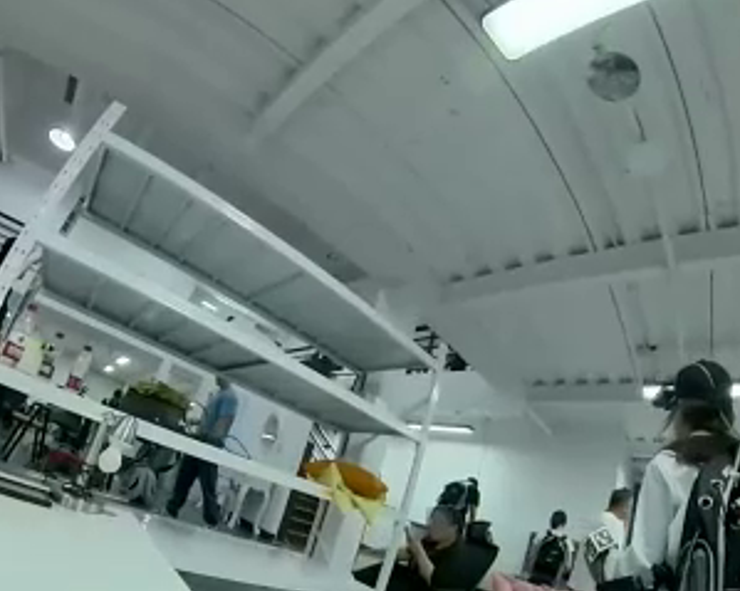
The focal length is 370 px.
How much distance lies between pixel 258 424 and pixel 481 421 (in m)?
3.26

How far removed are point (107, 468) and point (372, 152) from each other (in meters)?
2.09

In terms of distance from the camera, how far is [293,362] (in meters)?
1.33

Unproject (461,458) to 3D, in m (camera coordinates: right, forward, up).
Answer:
(1.429, 5.204, -2.288)

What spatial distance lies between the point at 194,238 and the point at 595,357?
352.2 centimetres

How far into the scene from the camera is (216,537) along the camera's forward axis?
128.7 centimetres

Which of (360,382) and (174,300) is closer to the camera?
(174,300)

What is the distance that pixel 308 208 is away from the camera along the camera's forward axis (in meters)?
2.43

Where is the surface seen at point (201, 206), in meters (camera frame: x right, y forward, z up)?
(-0.587, 1.302, 0.350)

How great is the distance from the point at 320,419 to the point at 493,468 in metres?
3.88

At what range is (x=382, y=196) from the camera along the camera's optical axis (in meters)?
2.48

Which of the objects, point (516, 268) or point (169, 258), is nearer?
point (169, 258)

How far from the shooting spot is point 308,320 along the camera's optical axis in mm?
1951

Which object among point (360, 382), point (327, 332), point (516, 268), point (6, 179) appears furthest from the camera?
point (6, 179)

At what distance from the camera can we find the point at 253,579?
3.082 ft

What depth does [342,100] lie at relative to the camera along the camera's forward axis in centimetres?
195.4

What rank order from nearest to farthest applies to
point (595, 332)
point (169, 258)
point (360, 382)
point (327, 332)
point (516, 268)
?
point (169, 258), point (327, 332), point (360, 382), point (516, 268), point (595, 332)

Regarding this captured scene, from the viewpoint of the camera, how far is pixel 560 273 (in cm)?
250.3

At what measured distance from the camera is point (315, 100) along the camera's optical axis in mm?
1966

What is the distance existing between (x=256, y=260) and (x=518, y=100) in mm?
1415

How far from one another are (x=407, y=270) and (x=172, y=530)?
234.3 cm

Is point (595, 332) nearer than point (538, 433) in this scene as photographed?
Yes

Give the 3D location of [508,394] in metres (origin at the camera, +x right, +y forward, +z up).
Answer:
(1.488, 3.911, -0.971)
